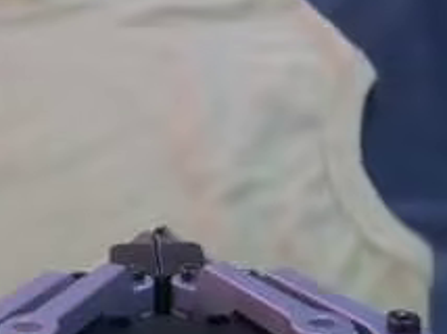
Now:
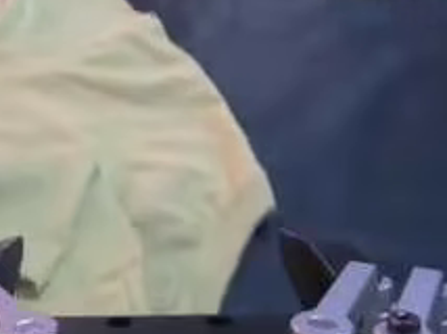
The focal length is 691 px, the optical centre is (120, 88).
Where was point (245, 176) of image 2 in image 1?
[342, 59]
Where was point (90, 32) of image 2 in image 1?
out of view
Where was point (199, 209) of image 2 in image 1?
[309, 93]
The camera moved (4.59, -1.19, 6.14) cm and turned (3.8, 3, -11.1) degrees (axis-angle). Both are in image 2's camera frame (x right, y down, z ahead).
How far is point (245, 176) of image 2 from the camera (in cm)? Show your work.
Match in image 1: (342, 59)
Lens distortion: small
Without the rotation = (342, 59) rotated by (-3.8, -3, 11.1) degrees = (300, 144)
Disparity in x = 300 - 245 = 55 px
Pixels from centre = 300 - 120 = 180 px
Depth = (focal length · move right - pixels from centre · move ahead) / disparity = (691 · 4.59 - 180 · 6.14) / 55 = (3171.69 - 1105.2) / 55 = 2066.49 / 55 = 37.6 cm
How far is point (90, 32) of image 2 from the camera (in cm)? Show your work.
Match in image 1: out of view, so can't triangulate
Depth by eye ≈ 50.3 cm
